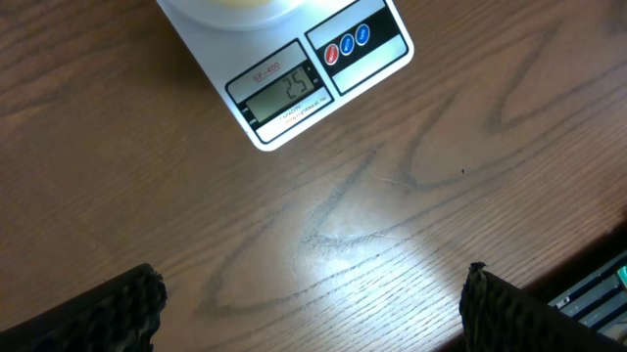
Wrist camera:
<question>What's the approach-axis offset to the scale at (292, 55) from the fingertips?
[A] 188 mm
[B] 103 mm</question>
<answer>A</answer>
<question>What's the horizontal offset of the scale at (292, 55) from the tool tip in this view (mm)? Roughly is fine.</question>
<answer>18 mm left</answer>
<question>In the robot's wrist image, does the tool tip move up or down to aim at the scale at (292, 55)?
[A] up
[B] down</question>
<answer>A</answer>
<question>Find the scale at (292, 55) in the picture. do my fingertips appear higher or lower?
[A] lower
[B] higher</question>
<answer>A</answer>
